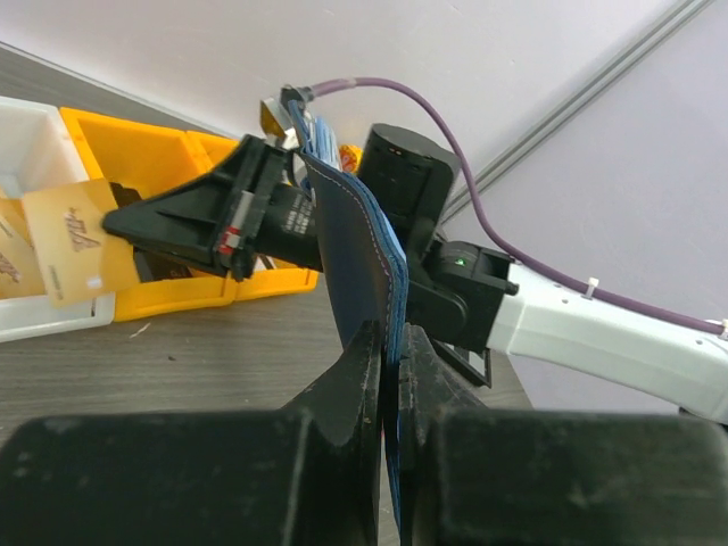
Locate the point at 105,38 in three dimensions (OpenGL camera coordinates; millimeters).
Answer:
(-294, 268, -577)

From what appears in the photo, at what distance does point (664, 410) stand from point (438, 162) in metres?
0.661

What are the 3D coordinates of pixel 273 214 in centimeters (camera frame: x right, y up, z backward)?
(-6.3, 4.1, -35.0)

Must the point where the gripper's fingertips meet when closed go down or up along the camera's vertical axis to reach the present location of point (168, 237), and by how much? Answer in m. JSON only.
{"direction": "up", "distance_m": 0.043}

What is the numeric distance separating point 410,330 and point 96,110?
566mm

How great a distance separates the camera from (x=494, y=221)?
101.4 centimetres

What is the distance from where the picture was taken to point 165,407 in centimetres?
41.3

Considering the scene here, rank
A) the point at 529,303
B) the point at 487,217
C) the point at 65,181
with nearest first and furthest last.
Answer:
the point at 529,303 < the point at 65,181 < the point at 487,217

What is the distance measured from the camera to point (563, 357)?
1.115 feet

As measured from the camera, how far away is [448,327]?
0.338 meters

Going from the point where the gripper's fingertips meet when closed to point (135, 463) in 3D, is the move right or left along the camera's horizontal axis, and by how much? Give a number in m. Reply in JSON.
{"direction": "left", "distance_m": 0.022}

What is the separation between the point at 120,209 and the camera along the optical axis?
34.9cm

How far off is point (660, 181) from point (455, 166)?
0.656 metres

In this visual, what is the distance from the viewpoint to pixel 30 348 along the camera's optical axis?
371 millimetres

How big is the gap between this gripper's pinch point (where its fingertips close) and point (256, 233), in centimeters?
22.3

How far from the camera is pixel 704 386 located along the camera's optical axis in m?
0.313

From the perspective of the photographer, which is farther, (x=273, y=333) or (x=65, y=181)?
(x=273, y=333)

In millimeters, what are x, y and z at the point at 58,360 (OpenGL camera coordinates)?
(-228, -65, -380)

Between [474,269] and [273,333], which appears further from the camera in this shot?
[273,333]

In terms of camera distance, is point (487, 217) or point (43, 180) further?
point (487, 217)

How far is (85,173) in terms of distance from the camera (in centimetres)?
39.5

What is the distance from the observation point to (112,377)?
1.308ft

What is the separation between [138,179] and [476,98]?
0.576 meters

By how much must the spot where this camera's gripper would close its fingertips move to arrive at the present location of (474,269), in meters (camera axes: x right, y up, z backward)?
(0.072, 0.021, -0.194)

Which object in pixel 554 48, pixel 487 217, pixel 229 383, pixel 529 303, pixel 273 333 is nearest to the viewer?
pixel 529 303

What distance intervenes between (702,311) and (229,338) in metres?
0.702

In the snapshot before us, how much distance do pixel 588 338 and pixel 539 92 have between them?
2.274ft
